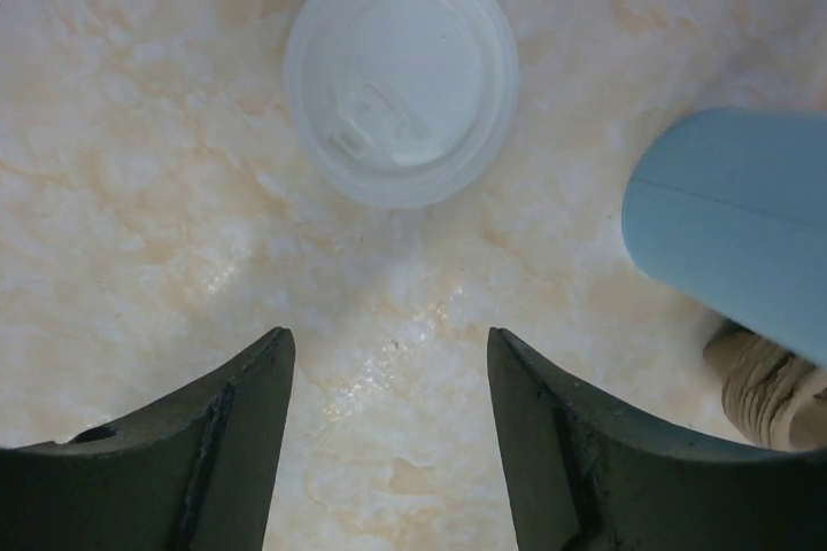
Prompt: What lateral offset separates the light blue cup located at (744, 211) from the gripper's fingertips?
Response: Looks like 14.7 cm to the right.

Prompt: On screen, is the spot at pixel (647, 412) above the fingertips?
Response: No.

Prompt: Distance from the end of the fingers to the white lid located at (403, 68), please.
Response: Approximately 11.1 cm.

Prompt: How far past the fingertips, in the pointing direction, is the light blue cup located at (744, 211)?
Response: 7.0 cm forward.

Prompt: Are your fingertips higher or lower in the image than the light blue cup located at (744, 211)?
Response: The fingertips are lower in the image.

